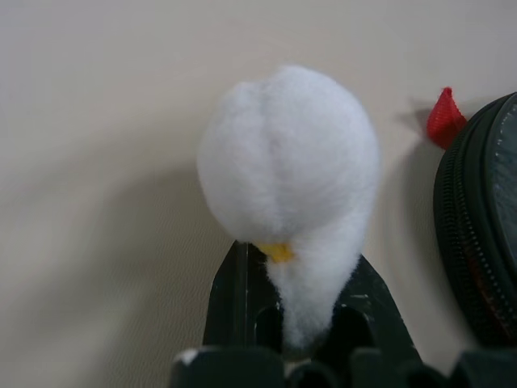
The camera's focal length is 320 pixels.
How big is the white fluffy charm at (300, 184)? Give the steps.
True size ≈ 4.5 cm
Edges: (244, 83), (351, 274)
Size in the image = √((351 - 244)² + (274 - 83)²) = 219 px
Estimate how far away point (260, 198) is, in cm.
5.8
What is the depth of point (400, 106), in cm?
15.7
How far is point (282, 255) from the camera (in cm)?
6.2
